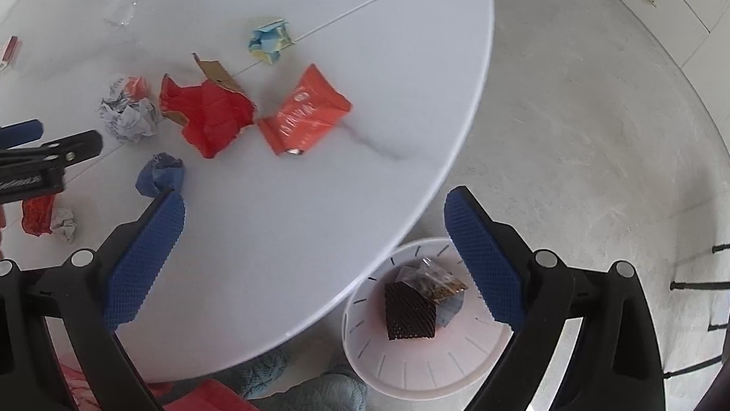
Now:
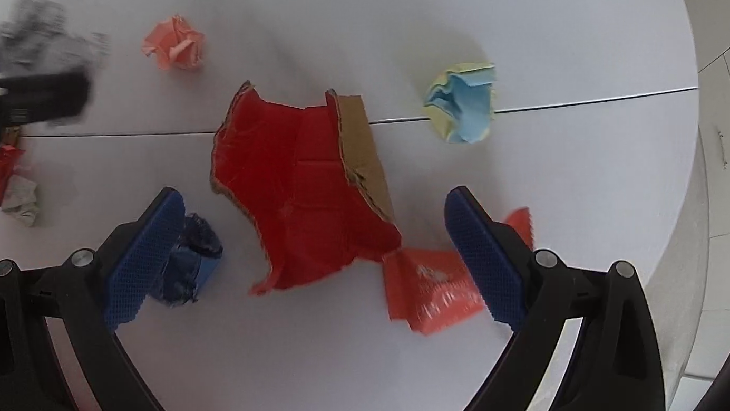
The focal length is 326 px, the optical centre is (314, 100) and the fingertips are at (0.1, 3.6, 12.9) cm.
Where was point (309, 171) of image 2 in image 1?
[212, 108]
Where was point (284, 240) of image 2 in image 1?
[207, 139]
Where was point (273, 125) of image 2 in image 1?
[188, 96]
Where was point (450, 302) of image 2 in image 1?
[294, 123]
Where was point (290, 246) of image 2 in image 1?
[211, 140]
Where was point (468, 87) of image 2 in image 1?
[265, 32]
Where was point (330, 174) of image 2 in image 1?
[222, 105]
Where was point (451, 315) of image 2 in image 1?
[303, 133]
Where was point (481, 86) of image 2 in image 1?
[272, 29]
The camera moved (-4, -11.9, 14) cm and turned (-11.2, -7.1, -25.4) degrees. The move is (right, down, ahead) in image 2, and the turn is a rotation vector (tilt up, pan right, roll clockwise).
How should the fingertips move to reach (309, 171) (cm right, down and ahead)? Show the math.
Match in image 1: (212, 108)
Lens distortion: small
With the camera's turn undone = (212, 108) rotated by (11.2, 7.1, 25.4) degrees = (272, 10)
Parallax in y = 10 - 171 = -161 px
Pixels from centre = 10 - 100 = -90 px
Depth = (focal length * move down - pixels from centre * move ahead) / parallax = (326 * (-11.9) - (-90) * 14) / (-161) = (-3879.4 - (-1260)) / (-161) = -2619.4 / (-161) = 16.3 cm
Right of the camera = (x - centre x) * depth / focal length = (309 - 314) * 16.3 / 326 = -0.2 cm
Down from the camera = (y - centre y) * depth / focal length = (171 - 100) * 16.3 / 326 = 3.5 cm
From the fingertips = (right, down, depth) - fingertips = (-0.2, 3.5, 16.3) - (0.1, 3.6, 12.9) = (-0.3, -0.1, 3.4) cm
If I closed now, would that point be between the fingertips? no
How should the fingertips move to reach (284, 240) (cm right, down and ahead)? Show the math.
Match in image 1: (207, 139)
Lens distortion: small
With the camera's turn undone = (207, 139) rotated by (11.2, 7.1, 25.4) degrees = (256, 37)
Parallax in y = 37 - 240 = -203 px
Pixels from centre = 37 - 100 = -63 px
Depth = (focal length * move down - pixels from centre * move ahead) / parallax = (326 * (-11.9) - (-63) * 14) / (-203) = (-3879.4 - (-882)) / (-203) = -2997.4 / (-203) = 14.8 cm
Right of the camera ~ -1.5 cm
Down from the camera ~ 6.8 cm
From the fingertips = (right, down, depth) - fingertips = (-1.5, 6.8, 14.8) - (0.1, 3.6, 12.9) = (-1.6, 3.2, 1.9) cm
If I closed now, would that point be between the fingertips? no
